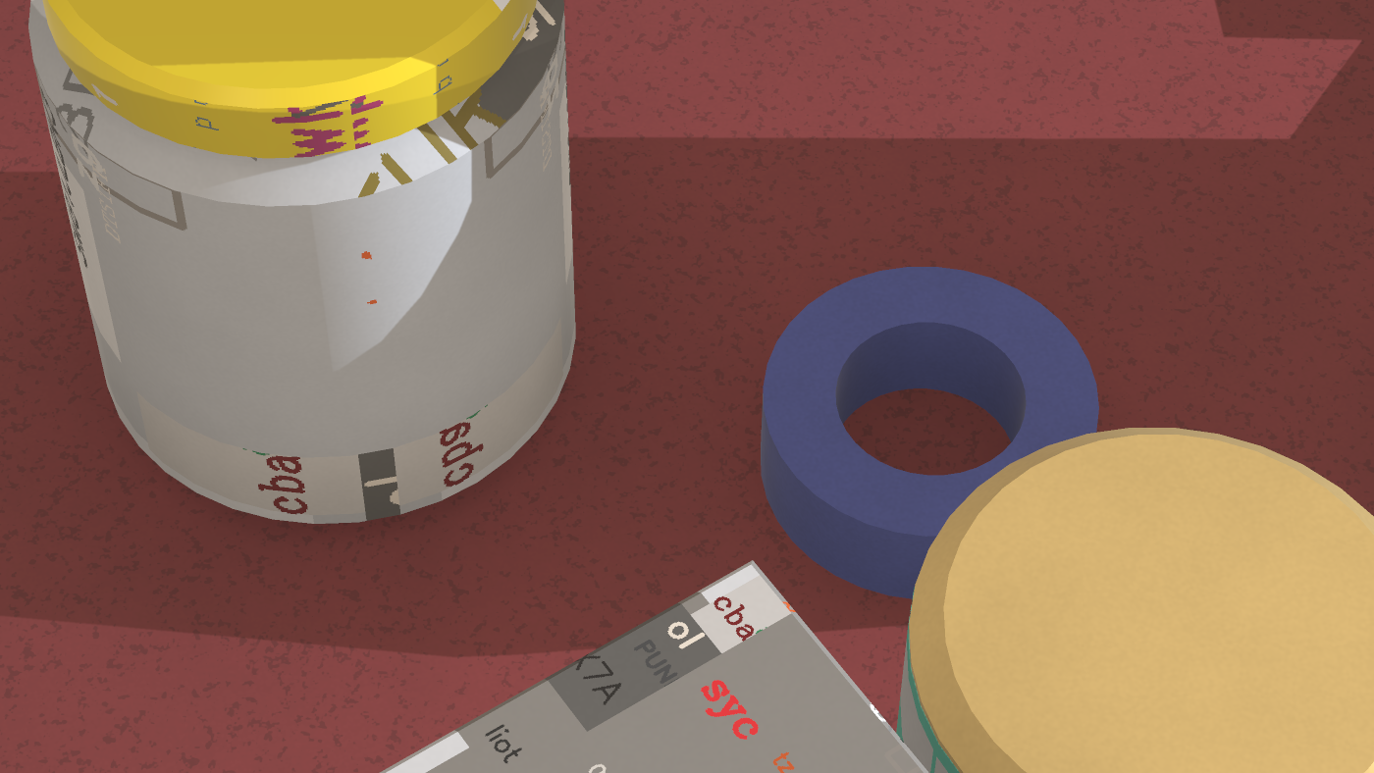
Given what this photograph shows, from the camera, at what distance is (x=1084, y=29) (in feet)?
2.069

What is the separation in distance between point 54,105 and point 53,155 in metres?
0.113

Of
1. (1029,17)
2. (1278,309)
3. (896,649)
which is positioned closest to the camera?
(896,649)

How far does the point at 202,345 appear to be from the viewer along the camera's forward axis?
52.0 cm

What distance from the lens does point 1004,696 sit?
1.312ft

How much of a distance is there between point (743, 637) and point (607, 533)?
0.199 m

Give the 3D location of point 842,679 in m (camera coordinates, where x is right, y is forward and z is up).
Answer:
(0.017, 0.360, -0.032)

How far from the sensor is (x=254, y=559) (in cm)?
55.7

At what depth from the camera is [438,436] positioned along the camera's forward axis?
21.37 inches

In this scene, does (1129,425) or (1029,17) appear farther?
(1029,17)

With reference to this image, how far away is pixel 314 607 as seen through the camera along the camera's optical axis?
55.2 cm

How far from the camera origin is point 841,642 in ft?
1.798

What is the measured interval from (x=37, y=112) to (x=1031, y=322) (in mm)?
192

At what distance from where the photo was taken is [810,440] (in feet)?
1.802

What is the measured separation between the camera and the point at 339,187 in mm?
488

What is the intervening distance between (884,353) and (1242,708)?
17.9cm

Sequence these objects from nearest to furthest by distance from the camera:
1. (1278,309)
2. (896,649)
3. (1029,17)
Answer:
(896,649) < (1278,309) < (1029,17)

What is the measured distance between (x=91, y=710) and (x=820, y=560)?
0.123 metres

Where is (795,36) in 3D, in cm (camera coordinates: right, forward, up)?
(2.1, 62.9, 6.7)

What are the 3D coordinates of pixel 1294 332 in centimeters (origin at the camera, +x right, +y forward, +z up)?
(10.8, 58.7, 1.0)

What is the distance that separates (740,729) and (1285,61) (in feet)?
1.007

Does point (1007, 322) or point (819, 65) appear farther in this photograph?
point (819, 65)
